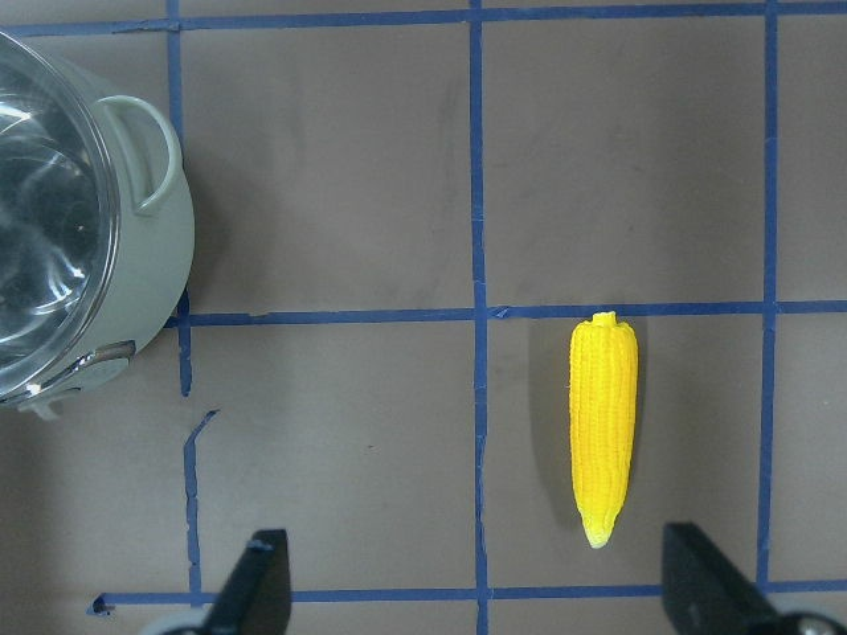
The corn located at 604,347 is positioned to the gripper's right.
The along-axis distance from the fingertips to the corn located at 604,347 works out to 30 cm.
